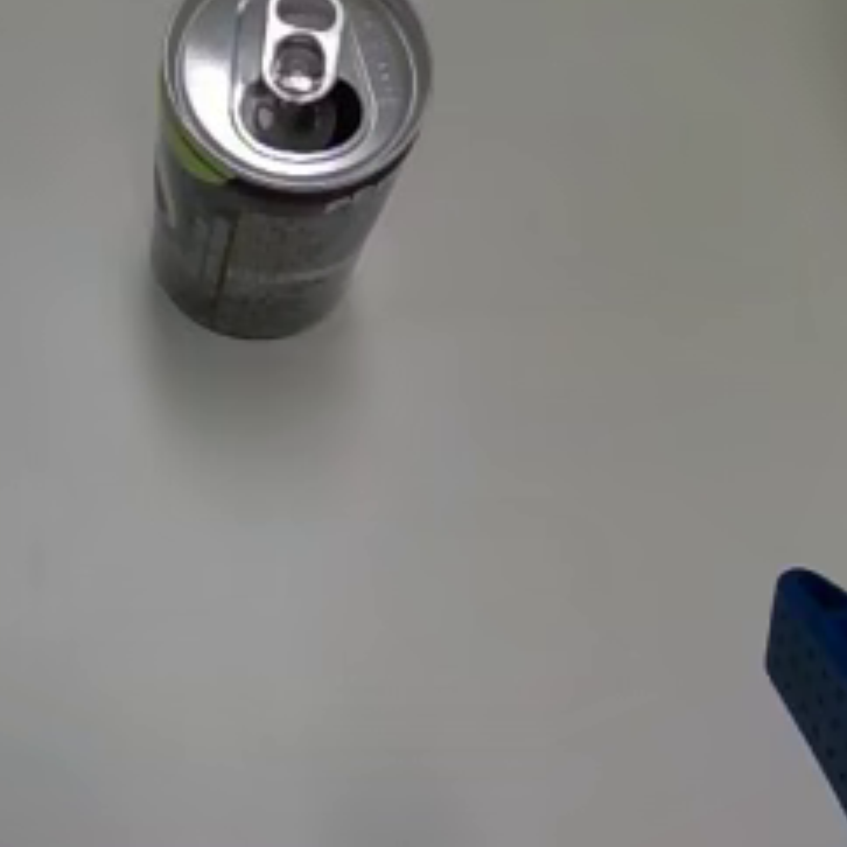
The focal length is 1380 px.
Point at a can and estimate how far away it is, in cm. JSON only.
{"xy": [285, 113], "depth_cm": 25.7}
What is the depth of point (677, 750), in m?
0.314
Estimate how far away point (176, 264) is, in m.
0.317
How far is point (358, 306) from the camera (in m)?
0.345
